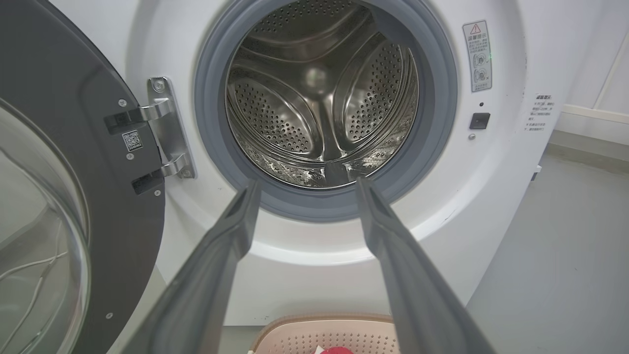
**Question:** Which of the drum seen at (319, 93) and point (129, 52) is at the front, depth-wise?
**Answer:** point (129, 52)

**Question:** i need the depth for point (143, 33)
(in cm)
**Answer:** approximately 26.9 cm

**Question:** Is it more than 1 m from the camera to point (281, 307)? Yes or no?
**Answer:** no

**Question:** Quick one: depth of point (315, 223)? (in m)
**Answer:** approximately 0.420 m

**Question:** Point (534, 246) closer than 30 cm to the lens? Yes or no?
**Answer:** no

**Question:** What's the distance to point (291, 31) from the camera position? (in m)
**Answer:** approximately 0.593 m

